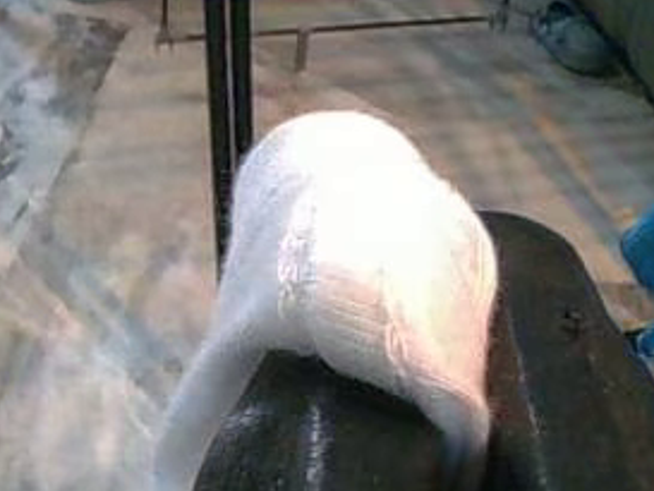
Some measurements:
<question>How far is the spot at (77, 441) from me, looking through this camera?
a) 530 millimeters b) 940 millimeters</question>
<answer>b</answer>
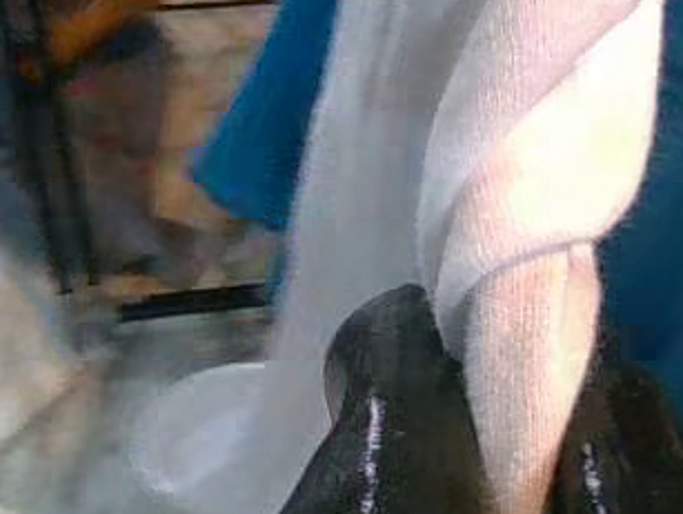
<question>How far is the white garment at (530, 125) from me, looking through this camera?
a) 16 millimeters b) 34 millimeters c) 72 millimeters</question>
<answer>c</answer>
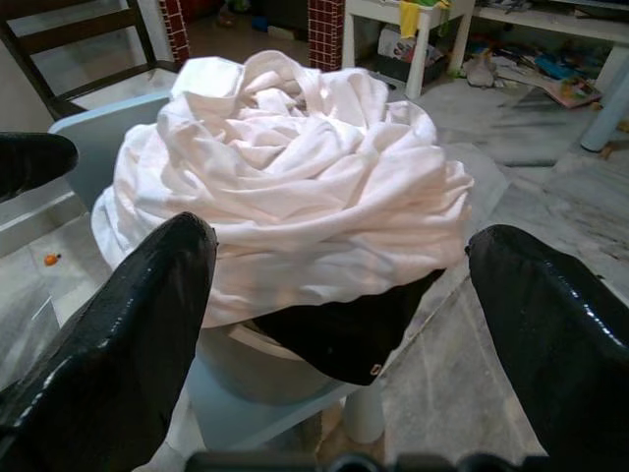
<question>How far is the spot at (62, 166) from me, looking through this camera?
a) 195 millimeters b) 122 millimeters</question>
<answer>a</answer>
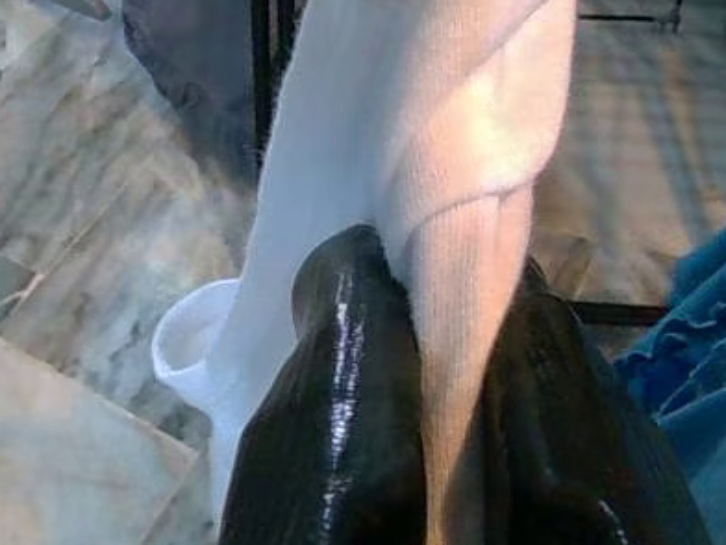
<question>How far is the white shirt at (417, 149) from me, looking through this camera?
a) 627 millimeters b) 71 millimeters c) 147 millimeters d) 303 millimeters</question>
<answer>b</answer>
